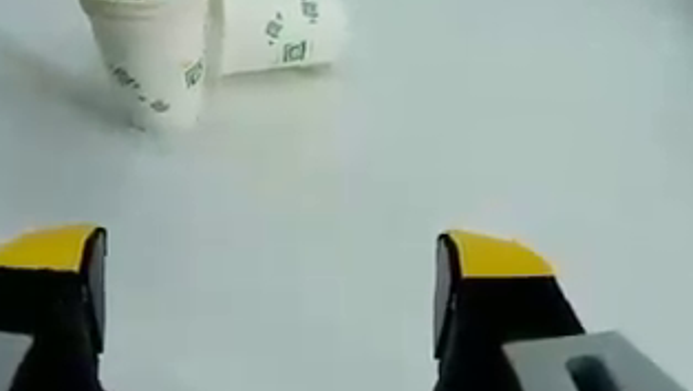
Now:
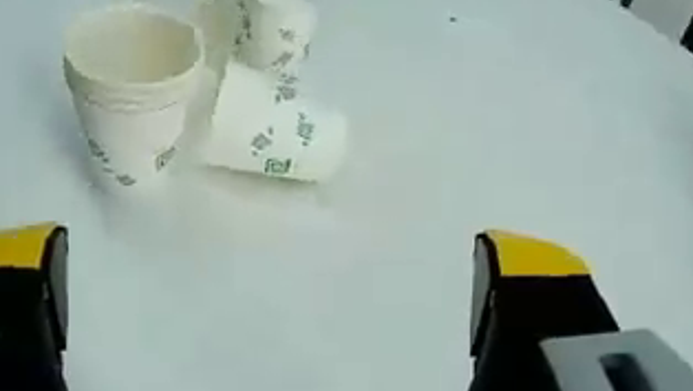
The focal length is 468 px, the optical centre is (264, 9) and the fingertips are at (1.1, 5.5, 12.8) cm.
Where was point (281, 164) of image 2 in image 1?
[297, 48]
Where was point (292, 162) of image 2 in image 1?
[306, 44]
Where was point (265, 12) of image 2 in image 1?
out of view
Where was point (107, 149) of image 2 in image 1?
[136, 72]
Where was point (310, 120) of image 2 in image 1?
out of view
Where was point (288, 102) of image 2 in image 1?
out of view
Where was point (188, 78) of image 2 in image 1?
out of view
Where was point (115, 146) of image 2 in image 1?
[144, 66]
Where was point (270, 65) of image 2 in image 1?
out of view
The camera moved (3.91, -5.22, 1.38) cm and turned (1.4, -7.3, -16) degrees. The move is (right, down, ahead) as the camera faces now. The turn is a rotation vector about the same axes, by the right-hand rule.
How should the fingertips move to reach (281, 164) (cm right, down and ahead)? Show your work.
In image 1: (297, 48)
Lens distortion: small
With the camera's turn undone = (297, 48) rotated by (-1.4, 7.3, 16) degrees = (343, 76)
Disparity in y = 76 − 164 = -88 px
Pixels from centre = 76 − 9 = 67 px
Depth = (focal length × move down − pixels from centre × move ahead) ÷ disparity = (468 × (-5.22) − 67 × 1.38) ÷ (-88) = (-2442.96 − 92.46) ÷ (-88) = -2535.42 ÷ (-88) = 28.8 cm
Right of the camera ≈ 1.1 cm
Down from the camera ≈ 9.9 cm
Offset = (right, down, depth) − fingertips = (1.1, 9.9, 28.8) − (1.1, 5.5, 12.8) = (0.0, 4.4, 16.0) cm
Between the fingers? no
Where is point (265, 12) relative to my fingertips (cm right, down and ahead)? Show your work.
In image 1: out of view, so can't triangulate
Estimated depth ≈ 33.1 cm
Right of the camera = (x − centre x) × depth ÷ focal length = (265 − 264) × 33.1 ÷ 468 = 0.1 cm
Down from the camera = (y − centre y) × depth ÷ focal length = (12 − 9) × 33.1 ÷ 468 = 0.2 cm
Offset = (right, down, depth) − fingertips = (0.1, 0.2, 33.1) − (1.1, 5.5, 12.8) = (-1.0, -5.3, 20.3) cm
Between the fingers? no
